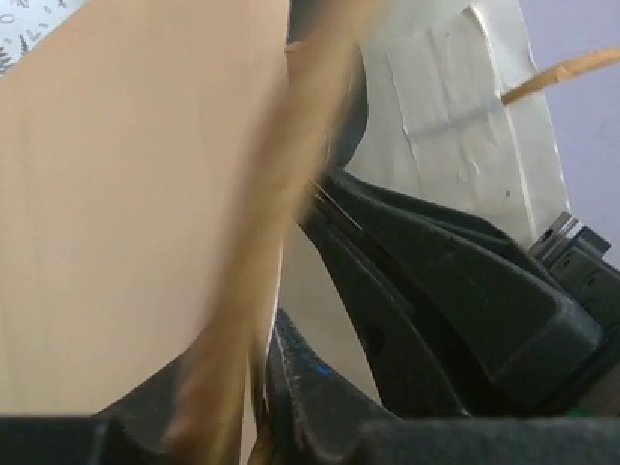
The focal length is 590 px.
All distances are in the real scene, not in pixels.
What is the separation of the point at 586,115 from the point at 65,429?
62.8 cm

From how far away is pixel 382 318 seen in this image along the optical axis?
161mm

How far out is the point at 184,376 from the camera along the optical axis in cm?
9.3

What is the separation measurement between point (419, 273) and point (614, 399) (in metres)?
0.056

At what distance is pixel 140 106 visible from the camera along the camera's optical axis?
167 millimetres

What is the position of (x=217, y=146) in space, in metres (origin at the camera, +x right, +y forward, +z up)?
(-0.024, 0.150, 0.022)

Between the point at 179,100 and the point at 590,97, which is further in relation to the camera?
the point at 590,97

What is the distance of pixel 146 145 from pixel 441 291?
8.9 centimetres

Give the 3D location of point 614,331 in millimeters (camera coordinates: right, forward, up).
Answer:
(58, 117, -19)

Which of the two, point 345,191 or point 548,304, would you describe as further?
point 345,191

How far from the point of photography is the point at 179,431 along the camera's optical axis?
0.234ft

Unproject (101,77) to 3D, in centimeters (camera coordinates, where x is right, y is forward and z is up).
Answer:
(-6.4, 17.8, 4.8)

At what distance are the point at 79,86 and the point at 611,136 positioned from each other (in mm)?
531

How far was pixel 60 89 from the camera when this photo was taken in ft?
0.628

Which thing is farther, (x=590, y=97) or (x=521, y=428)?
(x=590, y=97)

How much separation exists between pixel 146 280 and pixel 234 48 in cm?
6.6

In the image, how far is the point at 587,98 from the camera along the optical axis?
0.578 m

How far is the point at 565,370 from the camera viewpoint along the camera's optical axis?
4.61 inches

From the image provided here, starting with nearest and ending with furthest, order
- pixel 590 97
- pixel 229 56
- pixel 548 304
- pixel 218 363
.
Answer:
pixel 218 363 → pixel 548 304 → pixel 229 56 → pixel 590 97

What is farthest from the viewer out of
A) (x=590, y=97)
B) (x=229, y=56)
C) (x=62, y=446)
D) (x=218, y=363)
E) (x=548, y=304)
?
(x=590, y=97)

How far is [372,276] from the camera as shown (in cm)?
16.9

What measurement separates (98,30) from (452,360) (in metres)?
0.143

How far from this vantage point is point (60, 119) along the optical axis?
0.623 ft
